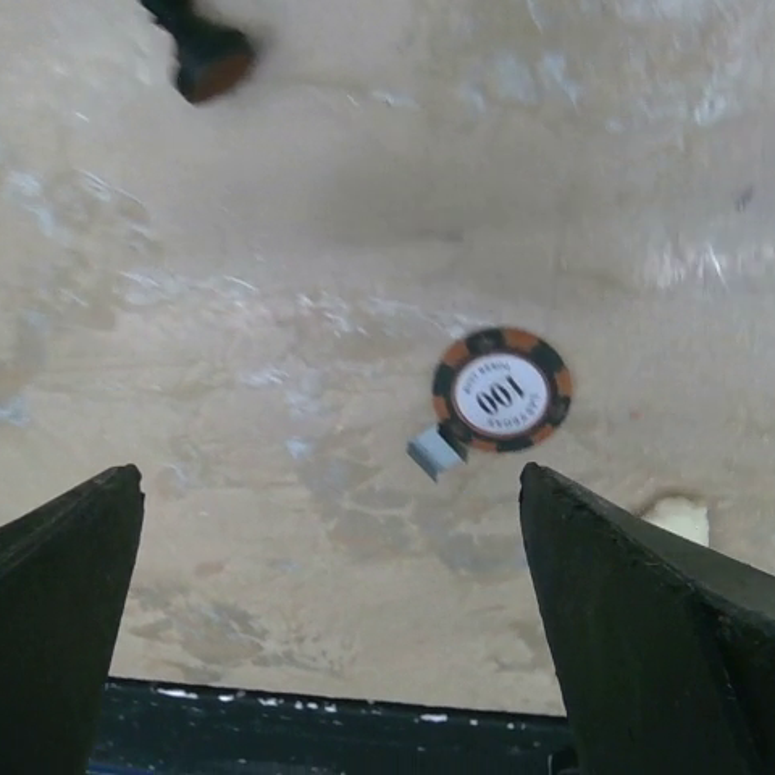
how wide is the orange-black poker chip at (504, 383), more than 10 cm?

No.

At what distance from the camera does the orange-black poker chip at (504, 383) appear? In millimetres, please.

204

